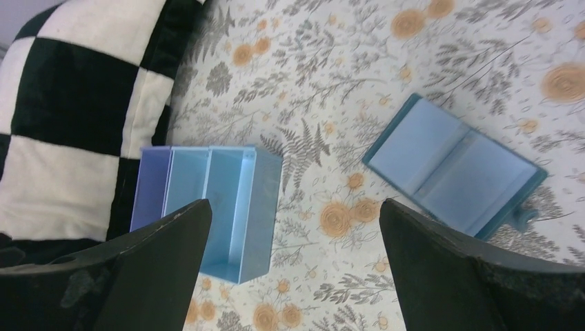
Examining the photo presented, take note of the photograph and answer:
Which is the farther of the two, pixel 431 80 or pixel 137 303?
pixel 431 80

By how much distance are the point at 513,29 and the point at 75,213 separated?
616 millimetres

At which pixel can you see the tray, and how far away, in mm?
(259, 207), 387 mm

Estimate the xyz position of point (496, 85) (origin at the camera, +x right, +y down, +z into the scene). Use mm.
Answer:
(218, -91, 320)

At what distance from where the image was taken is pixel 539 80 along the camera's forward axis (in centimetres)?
30.2

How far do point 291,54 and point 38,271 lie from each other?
446 millimetres

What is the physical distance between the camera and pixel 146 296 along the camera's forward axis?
8.8 centimetres

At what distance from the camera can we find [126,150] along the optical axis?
0.470m

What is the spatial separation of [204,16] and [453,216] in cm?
53.9

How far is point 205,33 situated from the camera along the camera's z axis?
55.3 centimetres

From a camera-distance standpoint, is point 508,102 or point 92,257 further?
point 508,102

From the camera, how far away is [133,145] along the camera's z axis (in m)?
0.476

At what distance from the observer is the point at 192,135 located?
0.530 meters

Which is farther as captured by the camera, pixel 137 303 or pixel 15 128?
pixel 15 128

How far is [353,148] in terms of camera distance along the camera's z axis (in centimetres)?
38.6

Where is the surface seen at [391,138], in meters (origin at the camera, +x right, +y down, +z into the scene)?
(0.117, -0.036, 0.362)

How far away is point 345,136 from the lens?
1.290 feet

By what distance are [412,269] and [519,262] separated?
0.040m
